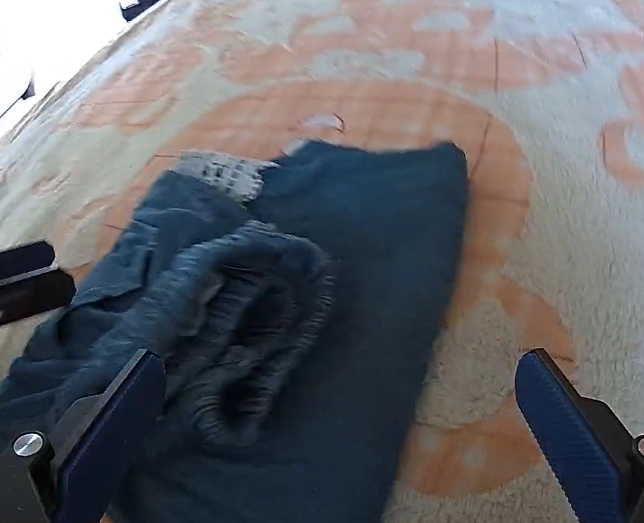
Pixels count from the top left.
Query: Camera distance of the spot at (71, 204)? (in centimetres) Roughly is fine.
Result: 34 cm
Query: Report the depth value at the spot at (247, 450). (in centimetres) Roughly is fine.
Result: 16 cm
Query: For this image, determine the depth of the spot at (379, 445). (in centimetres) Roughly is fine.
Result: 15 cm
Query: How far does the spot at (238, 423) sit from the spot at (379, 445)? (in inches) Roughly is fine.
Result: 2 in
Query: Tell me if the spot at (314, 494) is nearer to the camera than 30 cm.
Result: Yes
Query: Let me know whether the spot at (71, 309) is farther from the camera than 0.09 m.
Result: Yes
